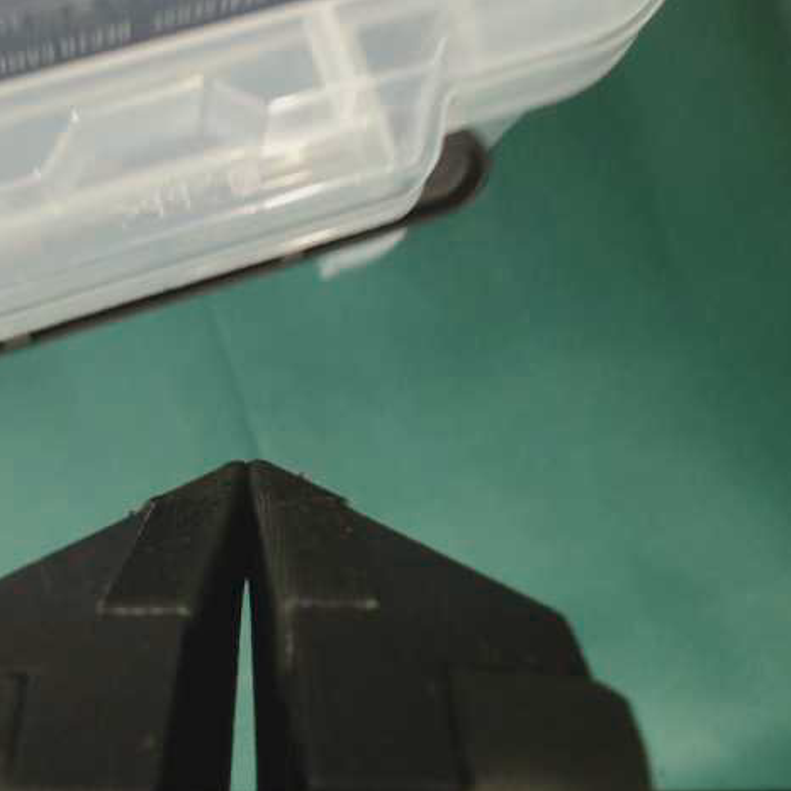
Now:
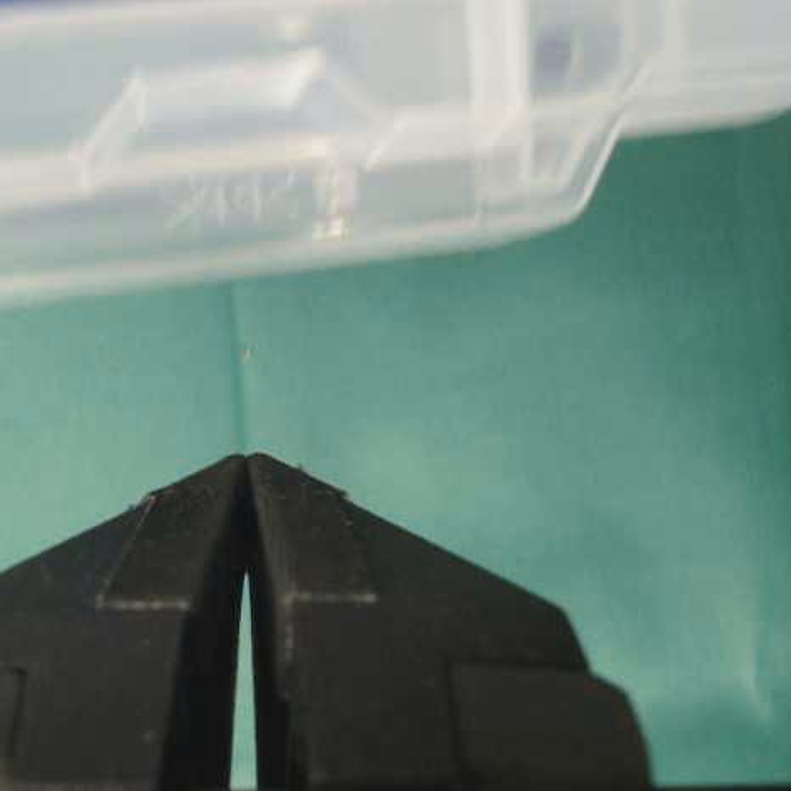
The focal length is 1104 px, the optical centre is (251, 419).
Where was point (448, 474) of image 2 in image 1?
[492, 511]
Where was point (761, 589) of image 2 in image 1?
out of view
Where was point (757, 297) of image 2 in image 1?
[736, 288]
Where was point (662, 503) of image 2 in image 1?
[707, 498]
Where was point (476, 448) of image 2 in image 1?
[511, 482]
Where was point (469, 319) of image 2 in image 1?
[472, 364]
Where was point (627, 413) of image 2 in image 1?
[646, 419]
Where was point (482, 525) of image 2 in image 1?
[538, 554]
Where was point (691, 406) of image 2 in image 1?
[706, 401]
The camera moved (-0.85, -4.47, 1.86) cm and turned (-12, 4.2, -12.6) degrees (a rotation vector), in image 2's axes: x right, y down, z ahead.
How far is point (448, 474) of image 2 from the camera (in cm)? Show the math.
Same point in image 1: (492, 511)
Lens distortion: small
Without the rotation = (492, 511) rotated by (12, -4.2, 12.6) degrees = (409, 322)
Disparity in y = 322 − 474 = -152 px
Pixels from centre = 322 − 419 = -97 px
Depth = (focal length × move down − pixels from centre × move ahead) / disparity = (1104 × (-4.47) − (-97) × 1.86) / (-152) = (-4934.88 − (-180.42)) / (-152) = -4754.46 / (-152) = 31.3 cm
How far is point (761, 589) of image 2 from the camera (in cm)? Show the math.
Same point in image 1: out of view, so can't triangulate
Depth by eye ≈ 33.5 cm
